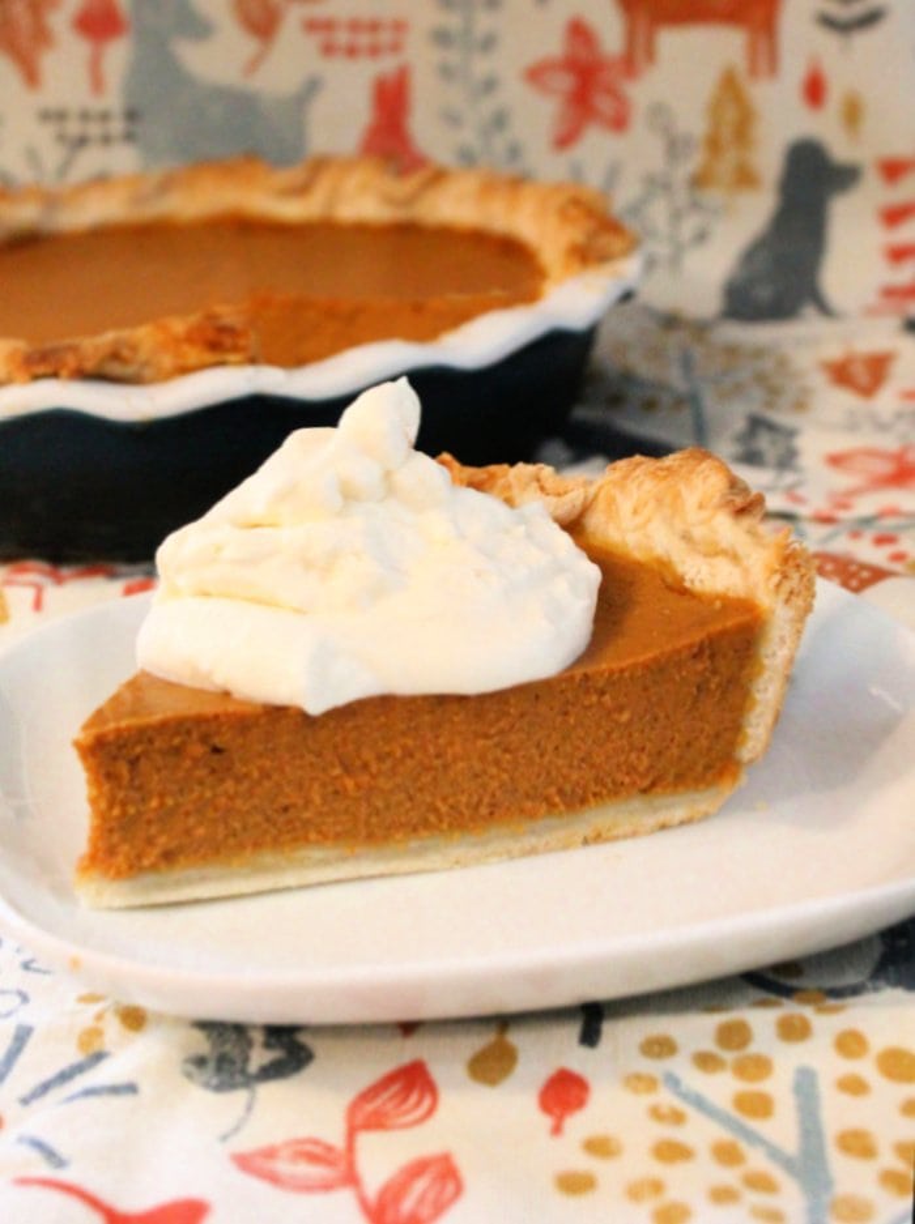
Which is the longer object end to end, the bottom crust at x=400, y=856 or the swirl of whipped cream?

That would be the bottom crust.

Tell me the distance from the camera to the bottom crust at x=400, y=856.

Approximately 36.5 cm.

